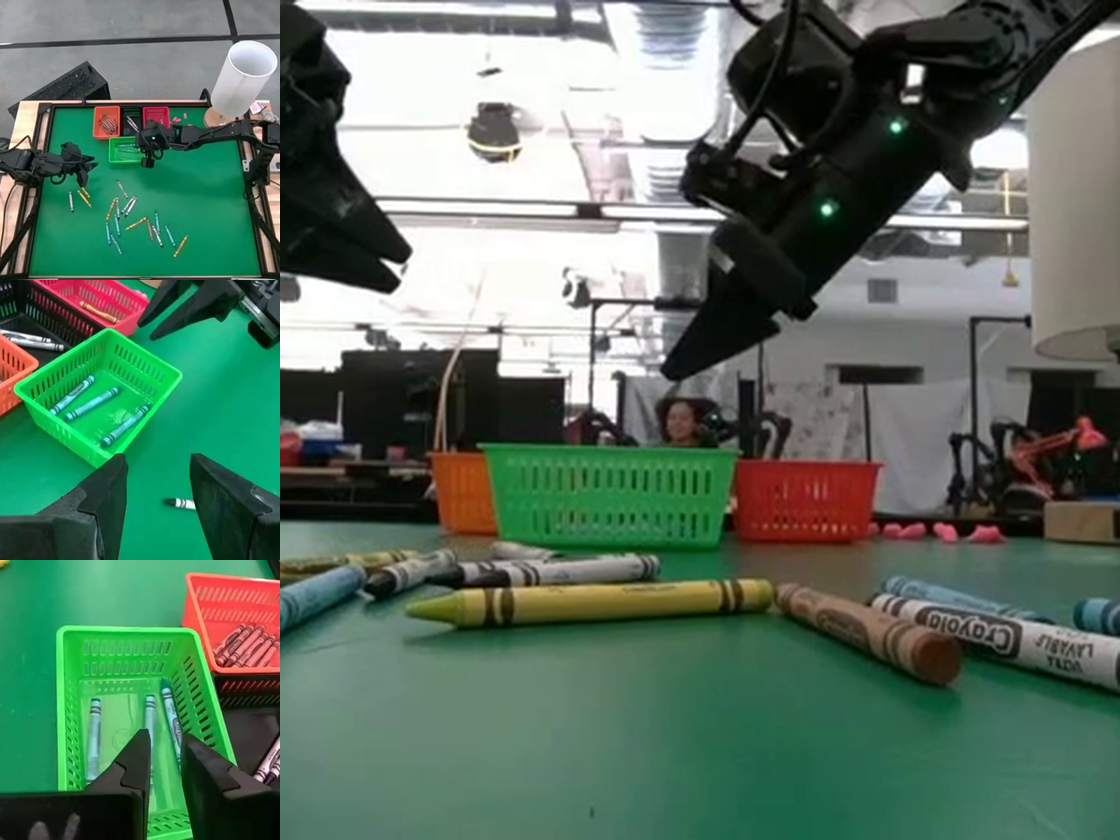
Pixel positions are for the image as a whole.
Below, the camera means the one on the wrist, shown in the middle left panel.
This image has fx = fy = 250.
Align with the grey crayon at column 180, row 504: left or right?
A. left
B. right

B

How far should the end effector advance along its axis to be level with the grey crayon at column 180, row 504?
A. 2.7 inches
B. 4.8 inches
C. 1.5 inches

B

